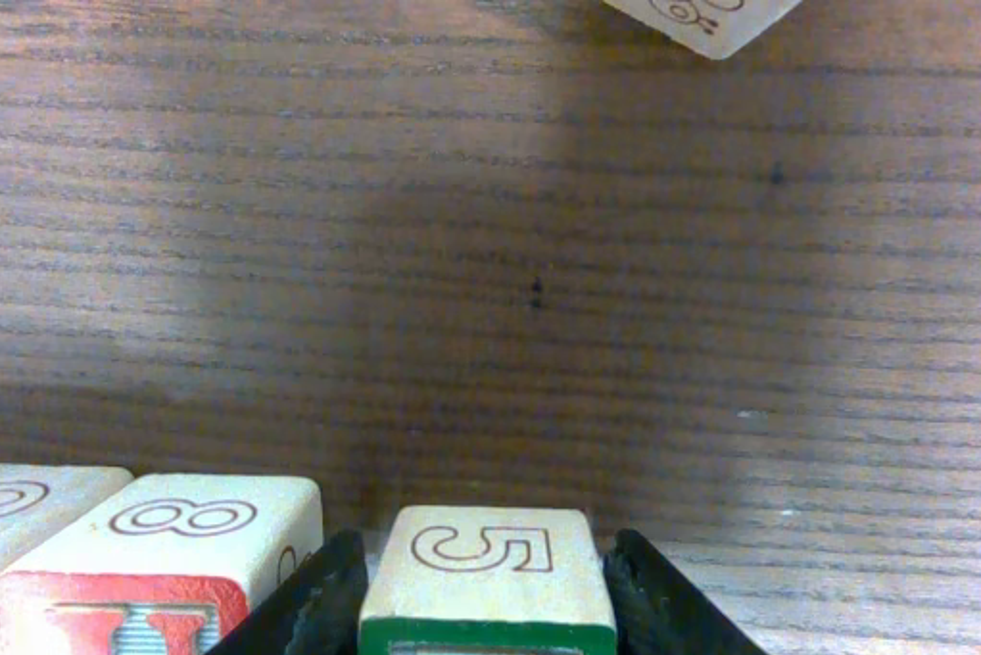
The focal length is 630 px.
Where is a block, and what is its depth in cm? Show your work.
Position in the image: (486, 611)
Edge pixels: (365, 599), (609, 599)
Apparent size = 609 - 365 = 244 px
Physical size ~ 2.9 cm
Distance = focal length * physical size / apparent size = 630 * 2.9 / 244 = 7.5 cm
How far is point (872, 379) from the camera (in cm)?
9.5
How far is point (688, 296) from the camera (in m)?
0.09
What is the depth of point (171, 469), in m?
0.10
